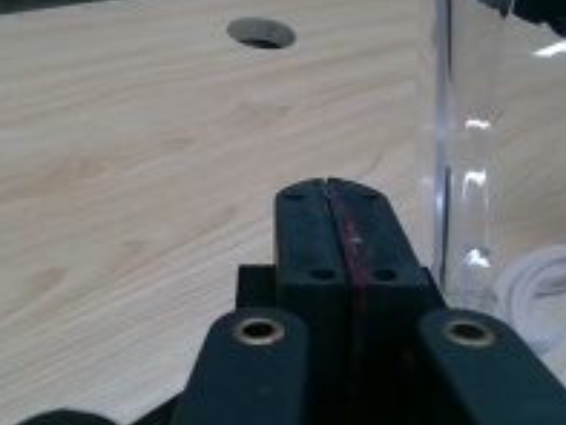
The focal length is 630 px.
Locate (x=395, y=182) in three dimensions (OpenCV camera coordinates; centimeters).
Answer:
(5.9, -1.6, 33.2)

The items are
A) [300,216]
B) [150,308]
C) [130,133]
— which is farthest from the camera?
[130,133]

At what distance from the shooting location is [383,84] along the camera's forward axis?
41.3cm

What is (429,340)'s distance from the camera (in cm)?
7.2

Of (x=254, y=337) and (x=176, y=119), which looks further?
(x=176, y=119)

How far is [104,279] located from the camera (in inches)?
9.93

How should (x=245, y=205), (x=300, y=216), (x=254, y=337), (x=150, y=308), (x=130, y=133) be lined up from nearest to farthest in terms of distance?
(x=254, y=337), (x=300, y=216), (x=150, y=308), (x=245, y=205), (x=130, y=133)

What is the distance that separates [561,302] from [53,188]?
8.83 inches

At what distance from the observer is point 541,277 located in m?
0.15

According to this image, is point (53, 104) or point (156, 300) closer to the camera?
point (156, 300)

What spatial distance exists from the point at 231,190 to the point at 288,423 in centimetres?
25.2

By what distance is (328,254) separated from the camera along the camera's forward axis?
3.56 inches

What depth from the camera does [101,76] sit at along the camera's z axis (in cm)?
36.9

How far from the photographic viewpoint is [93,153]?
0.31 m

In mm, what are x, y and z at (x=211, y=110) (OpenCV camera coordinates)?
(-42, -59, 358)

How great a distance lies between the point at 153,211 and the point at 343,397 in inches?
8.48

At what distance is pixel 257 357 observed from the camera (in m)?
0.07

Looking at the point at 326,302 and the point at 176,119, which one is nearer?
the point at 326,302

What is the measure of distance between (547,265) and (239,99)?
25.1 cm

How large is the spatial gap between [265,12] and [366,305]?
1.390ft

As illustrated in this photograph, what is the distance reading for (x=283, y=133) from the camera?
351mm

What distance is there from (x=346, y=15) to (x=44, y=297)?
34.1 centimetres

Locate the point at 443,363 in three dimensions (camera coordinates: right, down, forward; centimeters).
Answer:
(1.7, 1.6, 6.7)
